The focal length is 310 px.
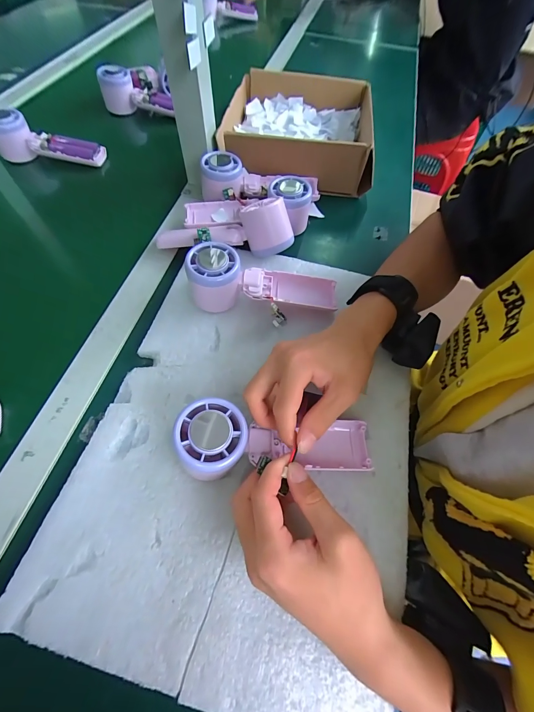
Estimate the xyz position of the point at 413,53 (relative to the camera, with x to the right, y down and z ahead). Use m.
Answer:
(0.373, -0.773, 0.786)

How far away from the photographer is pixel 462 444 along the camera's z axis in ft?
0.838

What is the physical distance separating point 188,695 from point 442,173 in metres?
1.960

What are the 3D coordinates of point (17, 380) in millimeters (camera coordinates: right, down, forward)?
(-591, 58, 730)

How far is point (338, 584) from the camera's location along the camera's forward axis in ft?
0.593

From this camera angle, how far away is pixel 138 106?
0.555m

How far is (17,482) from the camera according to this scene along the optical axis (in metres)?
0.266

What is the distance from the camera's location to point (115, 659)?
209mm

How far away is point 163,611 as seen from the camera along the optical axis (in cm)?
22.0

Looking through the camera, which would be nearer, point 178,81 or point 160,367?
point 160,367

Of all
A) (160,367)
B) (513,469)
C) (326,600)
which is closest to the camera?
(326,600)

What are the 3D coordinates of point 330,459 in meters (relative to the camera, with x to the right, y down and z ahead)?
(0.057, 0.093, 0.277)

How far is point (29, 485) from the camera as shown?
0.263 m

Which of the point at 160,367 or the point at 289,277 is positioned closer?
the point at 160,367

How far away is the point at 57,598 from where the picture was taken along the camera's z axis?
221 millimetres

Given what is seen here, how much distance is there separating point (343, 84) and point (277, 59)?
460mm

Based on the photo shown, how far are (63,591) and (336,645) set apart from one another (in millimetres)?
193

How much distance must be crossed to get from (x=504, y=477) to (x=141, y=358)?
326 millimetres

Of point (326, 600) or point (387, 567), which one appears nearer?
point (326, 600)

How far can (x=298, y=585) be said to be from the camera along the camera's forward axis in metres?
0.181

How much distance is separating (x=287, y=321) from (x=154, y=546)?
24.0 centimetres

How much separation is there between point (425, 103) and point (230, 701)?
1501 mm

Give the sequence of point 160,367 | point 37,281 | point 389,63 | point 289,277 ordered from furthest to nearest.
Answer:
point 389,63, point 37,281, point 289,277, point 160,367
